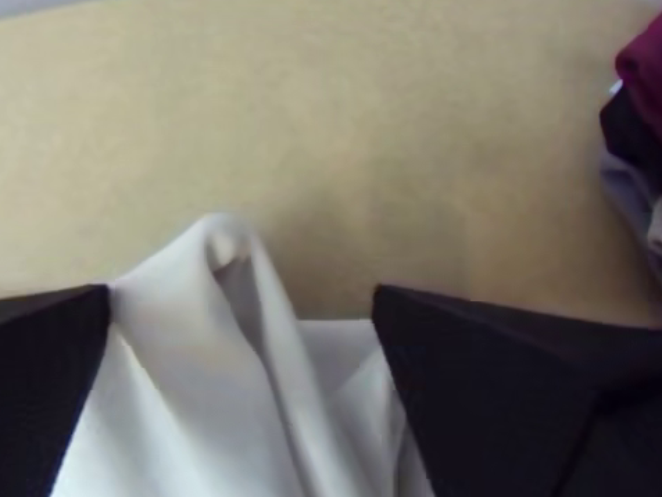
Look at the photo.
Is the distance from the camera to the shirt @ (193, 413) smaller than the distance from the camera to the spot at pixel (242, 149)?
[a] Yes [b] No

a

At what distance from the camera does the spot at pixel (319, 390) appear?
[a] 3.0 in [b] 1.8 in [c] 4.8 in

c

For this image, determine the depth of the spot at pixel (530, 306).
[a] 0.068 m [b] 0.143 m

b

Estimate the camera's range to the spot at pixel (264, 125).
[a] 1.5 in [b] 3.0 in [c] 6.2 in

c

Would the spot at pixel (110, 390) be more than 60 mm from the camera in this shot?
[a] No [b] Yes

b

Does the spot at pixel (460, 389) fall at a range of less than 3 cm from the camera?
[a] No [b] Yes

a

